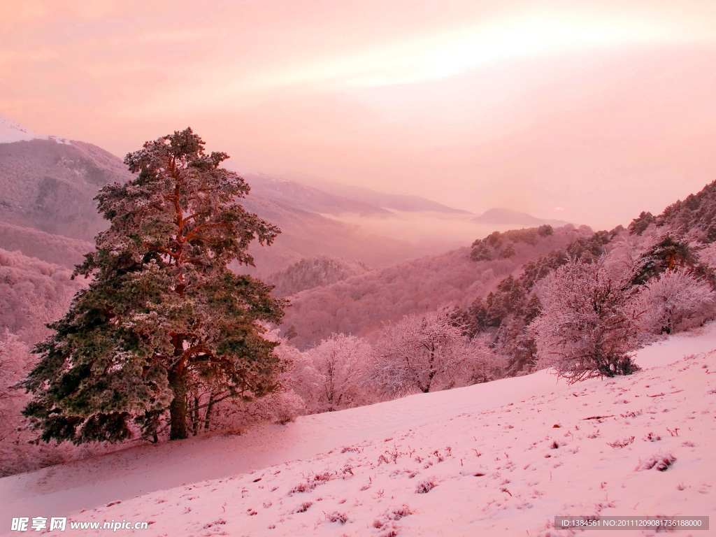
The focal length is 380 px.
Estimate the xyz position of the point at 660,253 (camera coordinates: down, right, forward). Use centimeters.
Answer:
(-128, 2567, 3231)

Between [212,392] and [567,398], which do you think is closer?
[567,398]

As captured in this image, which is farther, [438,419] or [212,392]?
[212,392]

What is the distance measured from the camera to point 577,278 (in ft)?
51.9

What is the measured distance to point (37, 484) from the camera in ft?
42.8

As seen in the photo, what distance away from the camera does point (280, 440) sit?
54.2 ft

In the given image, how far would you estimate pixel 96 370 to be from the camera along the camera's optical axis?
37.6 feet

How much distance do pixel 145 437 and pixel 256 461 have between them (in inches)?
177

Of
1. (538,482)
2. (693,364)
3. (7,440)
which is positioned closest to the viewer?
(538,482)

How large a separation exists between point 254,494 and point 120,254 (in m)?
8.49

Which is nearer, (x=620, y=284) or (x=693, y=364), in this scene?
(x=693, y=364)

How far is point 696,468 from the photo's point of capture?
4621 mm

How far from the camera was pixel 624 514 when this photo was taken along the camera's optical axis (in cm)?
405

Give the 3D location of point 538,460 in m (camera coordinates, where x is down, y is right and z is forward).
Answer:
(3.18, 2.99, 6.30)

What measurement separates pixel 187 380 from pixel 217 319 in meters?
5.05

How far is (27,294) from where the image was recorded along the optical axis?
47438 mm

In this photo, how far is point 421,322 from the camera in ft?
112

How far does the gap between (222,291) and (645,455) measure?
12793 millimetres

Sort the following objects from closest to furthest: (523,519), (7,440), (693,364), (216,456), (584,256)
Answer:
(523,519), (693,364), (216,456), (7,440), (584,256)

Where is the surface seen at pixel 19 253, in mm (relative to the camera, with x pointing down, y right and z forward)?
(-2388, -53816, 60469)

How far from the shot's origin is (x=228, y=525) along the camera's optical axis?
21.3 feet

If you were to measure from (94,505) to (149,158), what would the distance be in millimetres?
11490

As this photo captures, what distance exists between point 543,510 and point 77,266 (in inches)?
600
